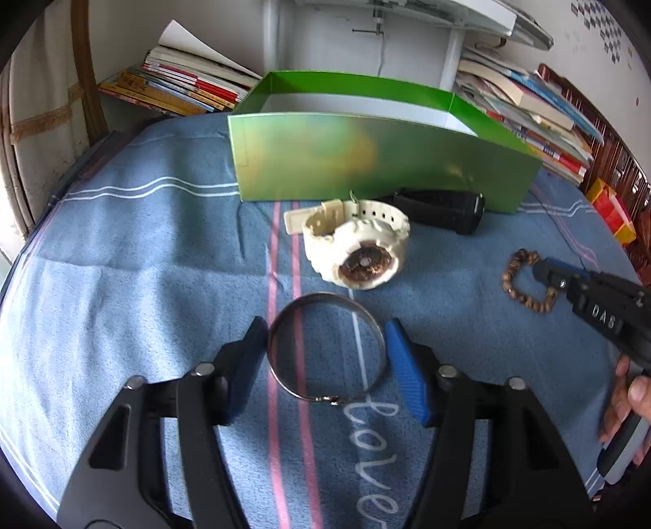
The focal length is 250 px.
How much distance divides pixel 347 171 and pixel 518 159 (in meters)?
0.155

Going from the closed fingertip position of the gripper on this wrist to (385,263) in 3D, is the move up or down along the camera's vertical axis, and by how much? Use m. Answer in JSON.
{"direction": "up", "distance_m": 0.032}

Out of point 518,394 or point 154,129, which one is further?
point 154,129

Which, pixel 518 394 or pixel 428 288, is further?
pixel 428 288

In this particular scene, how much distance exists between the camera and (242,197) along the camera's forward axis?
183mm

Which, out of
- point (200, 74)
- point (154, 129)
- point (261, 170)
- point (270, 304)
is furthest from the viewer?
point (154, 129)

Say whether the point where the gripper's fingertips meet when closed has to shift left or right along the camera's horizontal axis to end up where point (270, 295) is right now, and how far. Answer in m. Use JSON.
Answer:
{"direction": "left", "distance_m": 0.031}

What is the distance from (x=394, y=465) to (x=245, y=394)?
0.077 meters

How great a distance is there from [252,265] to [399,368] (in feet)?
0.339

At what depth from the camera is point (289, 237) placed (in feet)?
0.552

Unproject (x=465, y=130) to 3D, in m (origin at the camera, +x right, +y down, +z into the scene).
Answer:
(0.194, -0.177, 0.276)

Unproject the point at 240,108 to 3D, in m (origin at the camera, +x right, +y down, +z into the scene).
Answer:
(-0.061, -0.108, 0.150)

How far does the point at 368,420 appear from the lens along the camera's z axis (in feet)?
0.321

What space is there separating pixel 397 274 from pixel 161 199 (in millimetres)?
199

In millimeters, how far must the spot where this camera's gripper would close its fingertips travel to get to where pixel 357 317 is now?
18

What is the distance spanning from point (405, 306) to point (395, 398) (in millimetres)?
54

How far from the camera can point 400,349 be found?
97mm

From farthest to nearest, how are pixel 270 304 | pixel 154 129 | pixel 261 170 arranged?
pixel 154 129 > pixel 261 170 > pixel 270 304

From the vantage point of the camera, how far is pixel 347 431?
0.308ft

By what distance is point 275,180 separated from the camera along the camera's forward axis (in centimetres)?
17.4

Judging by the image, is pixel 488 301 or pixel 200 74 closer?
pixel 488 301

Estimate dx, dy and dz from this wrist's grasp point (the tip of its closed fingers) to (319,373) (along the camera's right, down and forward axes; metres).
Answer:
(-0.003, 0.021, -0.018)

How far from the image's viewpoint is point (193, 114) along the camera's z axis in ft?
1.026

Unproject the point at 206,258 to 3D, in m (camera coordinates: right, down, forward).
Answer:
(-0.077, 0.000, 0.150)

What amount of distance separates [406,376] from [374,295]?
6.3 centimetres

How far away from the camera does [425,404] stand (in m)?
0.063

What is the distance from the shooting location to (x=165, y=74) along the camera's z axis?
0.804ft
